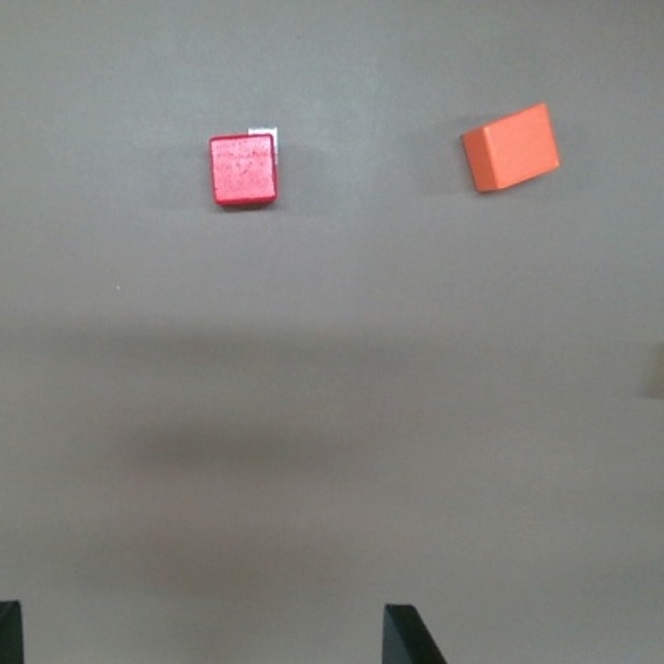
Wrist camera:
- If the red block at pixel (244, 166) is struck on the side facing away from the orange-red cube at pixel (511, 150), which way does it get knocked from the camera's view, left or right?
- Right.
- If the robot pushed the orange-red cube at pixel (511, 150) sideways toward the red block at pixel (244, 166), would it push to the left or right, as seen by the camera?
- Left.
